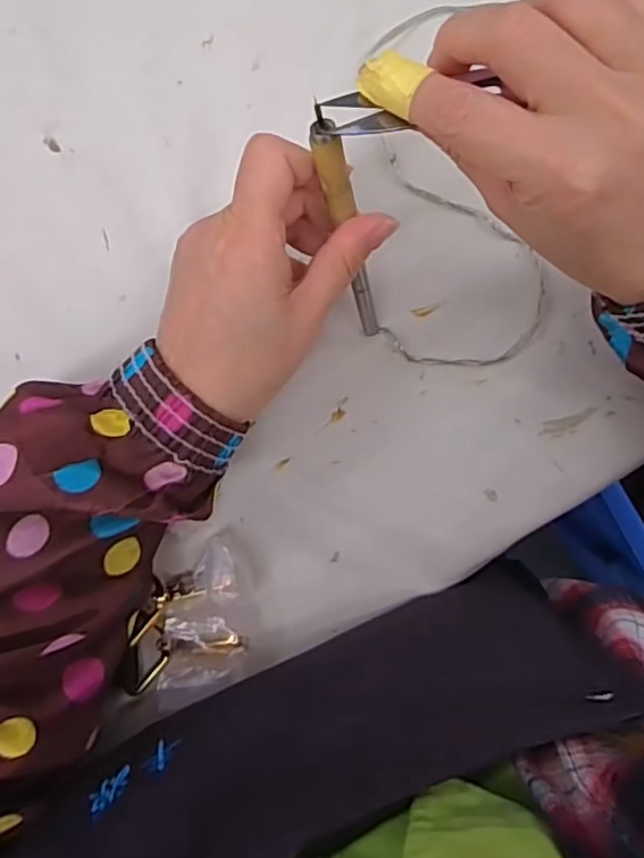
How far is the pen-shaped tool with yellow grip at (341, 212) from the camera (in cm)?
28.2
